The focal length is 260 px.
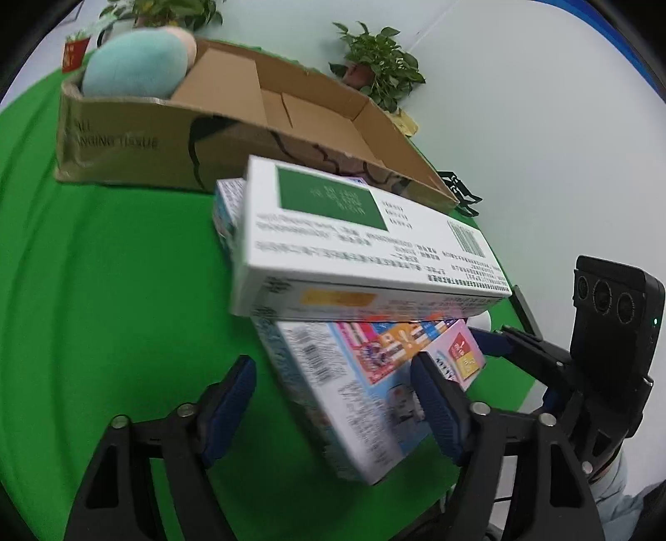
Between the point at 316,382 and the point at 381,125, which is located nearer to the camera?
the point at 316,382

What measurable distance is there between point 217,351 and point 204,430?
0.074 m

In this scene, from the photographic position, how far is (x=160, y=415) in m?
0.096

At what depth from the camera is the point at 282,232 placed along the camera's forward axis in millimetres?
86

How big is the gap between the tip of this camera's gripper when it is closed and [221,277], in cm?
8.4

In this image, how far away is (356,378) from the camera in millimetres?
108

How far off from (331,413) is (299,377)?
0.021 m

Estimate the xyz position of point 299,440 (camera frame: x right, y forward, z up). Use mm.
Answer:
(-18, 128, -88)

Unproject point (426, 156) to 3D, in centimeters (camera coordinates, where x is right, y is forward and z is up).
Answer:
(34.8, 80.6, 48.0)

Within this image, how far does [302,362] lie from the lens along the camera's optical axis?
0.103m

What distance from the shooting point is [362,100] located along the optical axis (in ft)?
1.459

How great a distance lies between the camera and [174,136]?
5.22 inches

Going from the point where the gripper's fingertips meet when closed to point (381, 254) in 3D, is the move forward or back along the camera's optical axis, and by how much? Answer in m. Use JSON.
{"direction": "back", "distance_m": 0.029}

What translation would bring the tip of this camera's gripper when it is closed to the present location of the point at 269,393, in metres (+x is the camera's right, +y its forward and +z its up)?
(-0.035, 0.004, -0.025)

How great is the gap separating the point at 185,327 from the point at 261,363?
0.049 meters

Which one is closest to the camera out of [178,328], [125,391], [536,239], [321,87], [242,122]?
[125,391]

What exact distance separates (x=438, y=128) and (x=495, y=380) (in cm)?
87.5

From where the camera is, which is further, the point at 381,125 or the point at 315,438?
the point at 381,125

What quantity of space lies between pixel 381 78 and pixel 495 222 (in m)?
0.719

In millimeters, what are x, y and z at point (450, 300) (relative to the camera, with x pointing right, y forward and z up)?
(62, 125, -7)

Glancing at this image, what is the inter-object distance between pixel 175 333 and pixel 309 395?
0.081 metres

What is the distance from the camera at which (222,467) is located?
100 mm

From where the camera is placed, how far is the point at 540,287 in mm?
506

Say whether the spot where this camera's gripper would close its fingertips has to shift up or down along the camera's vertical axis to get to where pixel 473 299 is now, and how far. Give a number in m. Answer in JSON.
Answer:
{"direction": "up", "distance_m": 0.027}

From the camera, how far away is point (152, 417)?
0.306ft

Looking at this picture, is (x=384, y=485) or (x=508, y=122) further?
(x=508, y=122)

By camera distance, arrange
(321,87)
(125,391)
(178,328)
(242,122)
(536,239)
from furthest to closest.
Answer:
(536,239)
(321,87)
(242,122)
(178,328)
(125,391)
